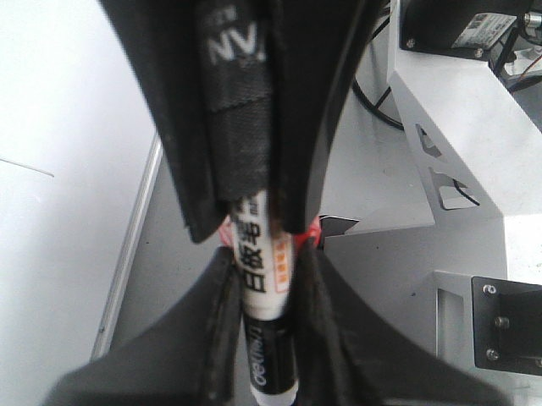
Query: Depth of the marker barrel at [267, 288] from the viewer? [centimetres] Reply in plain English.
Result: From where the picture was taken, the marker barrel at [267, 288] is about 10.2 centimetres away.
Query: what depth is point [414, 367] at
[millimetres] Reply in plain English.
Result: From where the picture was taken, point [414, 367] is about 64 millimetres away.
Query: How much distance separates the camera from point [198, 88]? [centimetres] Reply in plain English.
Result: The camera sees point [198, 88] at a depth of 8.0 centimetres.
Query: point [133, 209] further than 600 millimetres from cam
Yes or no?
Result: no
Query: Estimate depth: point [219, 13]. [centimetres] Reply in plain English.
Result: Point [219, 13] appears at a camera distance of 7.3 centimetres.
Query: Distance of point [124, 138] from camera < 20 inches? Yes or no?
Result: yes
